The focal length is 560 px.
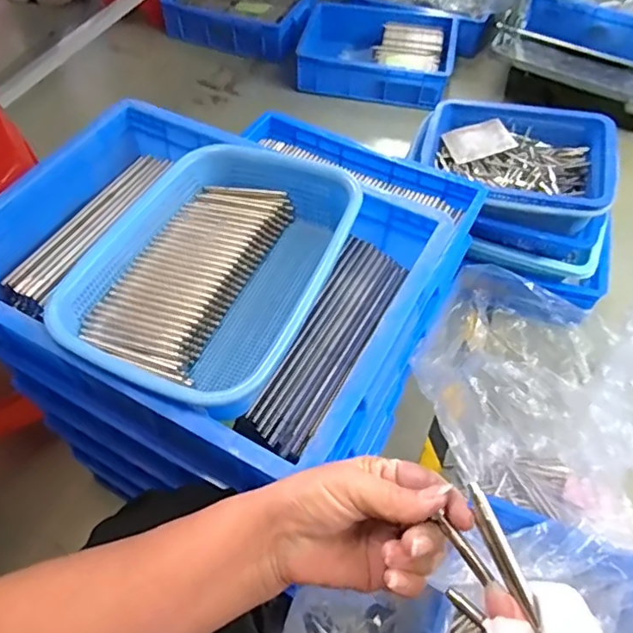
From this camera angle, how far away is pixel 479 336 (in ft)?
3.292

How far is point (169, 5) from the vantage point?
1.596 m

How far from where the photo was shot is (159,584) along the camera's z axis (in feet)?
1.061

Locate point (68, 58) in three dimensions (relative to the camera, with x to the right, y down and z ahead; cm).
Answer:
(-62.4, -64.7, 137.0)

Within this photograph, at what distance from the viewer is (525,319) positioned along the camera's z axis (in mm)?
1044

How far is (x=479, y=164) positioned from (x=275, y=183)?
21.26 inches

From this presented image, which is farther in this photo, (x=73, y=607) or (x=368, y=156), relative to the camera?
(x=368, y=156)

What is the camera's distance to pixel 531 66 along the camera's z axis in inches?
55.05

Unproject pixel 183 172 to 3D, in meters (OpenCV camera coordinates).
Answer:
(-0.139, -0.149, 0.572)

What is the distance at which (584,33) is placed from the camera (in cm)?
134.2

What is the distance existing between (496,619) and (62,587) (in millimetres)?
247

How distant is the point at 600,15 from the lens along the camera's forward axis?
130.7cm

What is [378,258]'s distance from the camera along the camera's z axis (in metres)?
0.577

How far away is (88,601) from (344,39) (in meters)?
1.639

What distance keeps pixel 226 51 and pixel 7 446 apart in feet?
3.965

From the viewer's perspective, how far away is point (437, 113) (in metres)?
1.034

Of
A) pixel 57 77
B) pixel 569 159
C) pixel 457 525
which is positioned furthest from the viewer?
pixel 57 77

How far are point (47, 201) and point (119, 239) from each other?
122mm

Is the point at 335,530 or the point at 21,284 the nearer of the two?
the point at 335,530

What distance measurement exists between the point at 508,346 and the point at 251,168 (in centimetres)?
66.3

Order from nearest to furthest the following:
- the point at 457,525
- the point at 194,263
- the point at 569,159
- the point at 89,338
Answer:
the point at 457,525 → the point at 89,338 → the point at 194,263 → the point at 569,159

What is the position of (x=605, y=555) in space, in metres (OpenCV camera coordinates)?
(0.280, 0.232, 0.560)

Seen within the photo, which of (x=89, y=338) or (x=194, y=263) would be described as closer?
(x=89, y=338)
